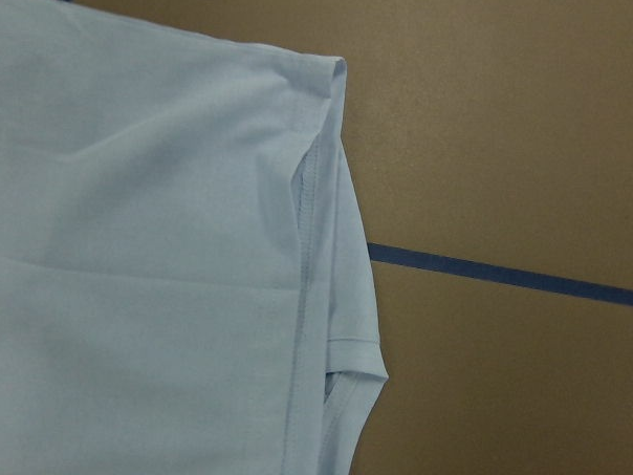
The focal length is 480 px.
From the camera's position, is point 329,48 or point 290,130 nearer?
point 290,130

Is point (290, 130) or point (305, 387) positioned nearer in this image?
point (305, 387)

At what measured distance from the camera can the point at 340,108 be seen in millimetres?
285

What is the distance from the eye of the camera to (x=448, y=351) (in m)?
0.271

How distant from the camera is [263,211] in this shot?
10.62 inches

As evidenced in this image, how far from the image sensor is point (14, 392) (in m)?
0.233

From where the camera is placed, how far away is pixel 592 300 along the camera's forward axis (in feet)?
0.956

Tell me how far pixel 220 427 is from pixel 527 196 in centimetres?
22.4

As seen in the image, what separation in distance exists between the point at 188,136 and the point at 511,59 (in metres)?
0.218

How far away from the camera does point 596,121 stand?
32.2 cm

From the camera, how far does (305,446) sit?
0.812 ft

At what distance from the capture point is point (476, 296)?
28.1cm

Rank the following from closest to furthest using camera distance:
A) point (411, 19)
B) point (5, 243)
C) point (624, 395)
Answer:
1. point (5, 243)
2. point (624, 395)
3. point (411, 19)

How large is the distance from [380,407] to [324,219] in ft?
0.349

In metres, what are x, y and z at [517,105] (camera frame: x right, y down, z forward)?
(0.131, -0.086, 0.316)

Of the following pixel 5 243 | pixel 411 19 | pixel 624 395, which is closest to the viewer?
pixel 5 243

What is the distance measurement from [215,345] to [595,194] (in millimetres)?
252

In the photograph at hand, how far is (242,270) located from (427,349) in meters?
0.111

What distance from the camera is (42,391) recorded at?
235 millimetres

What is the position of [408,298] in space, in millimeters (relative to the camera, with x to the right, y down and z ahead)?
(52, 34, 274)

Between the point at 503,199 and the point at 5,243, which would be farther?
the point at 503,199

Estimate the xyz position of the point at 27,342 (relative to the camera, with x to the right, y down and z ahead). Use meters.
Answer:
(-0.142, 0.052, 0.238)

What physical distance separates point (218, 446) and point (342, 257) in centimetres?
11.6
